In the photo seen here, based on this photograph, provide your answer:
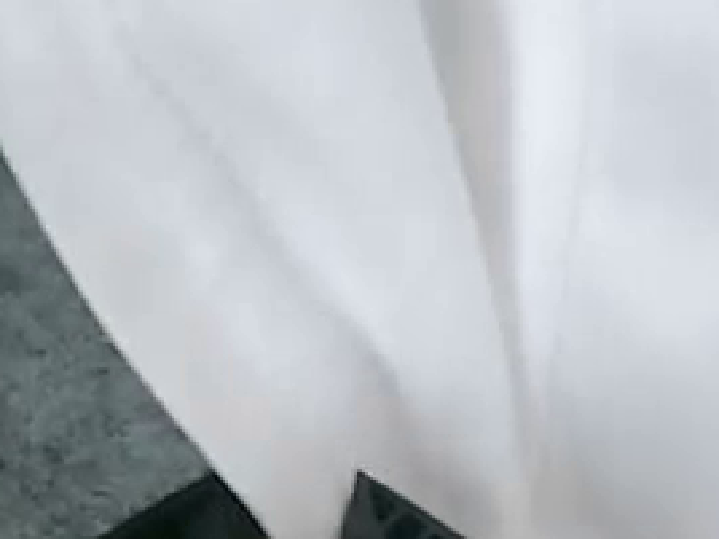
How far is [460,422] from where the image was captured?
136mm

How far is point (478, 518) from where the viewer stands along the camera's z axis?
0.460ft

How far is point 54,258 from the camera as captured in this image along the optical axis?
132 millimetres

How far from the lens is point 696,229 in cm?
12.7

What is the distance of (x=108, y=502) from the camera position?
154 millimetres

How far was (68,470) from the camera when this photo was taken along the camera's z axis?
0.152 meters

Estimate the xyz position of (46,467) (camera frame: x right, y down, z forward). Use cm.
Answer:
(-4.0, 2.5, 15.2)

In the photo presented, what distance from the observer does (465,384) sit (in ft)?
0.440

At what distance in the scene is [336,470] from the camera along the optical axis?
13.4 cm

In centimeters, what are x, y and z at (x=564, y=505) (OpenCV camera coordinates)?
(2.3, 2.7, 14.0)

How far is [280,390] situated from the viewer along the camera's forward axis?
0.433ft
